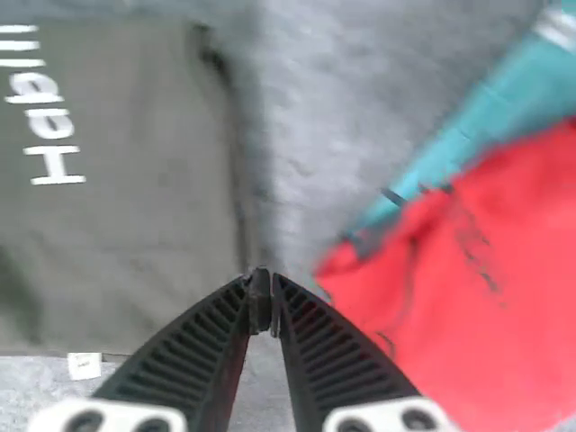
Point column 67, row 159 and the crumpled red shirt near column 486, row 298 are 211 mm apart.
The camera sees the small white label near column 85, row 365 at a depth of 254 mm.
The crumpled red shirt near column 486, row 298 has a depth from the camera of 192 mm.
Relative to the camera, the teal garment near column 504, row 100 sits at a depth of 175 mm.
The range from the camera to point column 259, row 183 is 202 mm.
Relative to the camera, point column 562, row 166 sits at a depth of 166 mm.
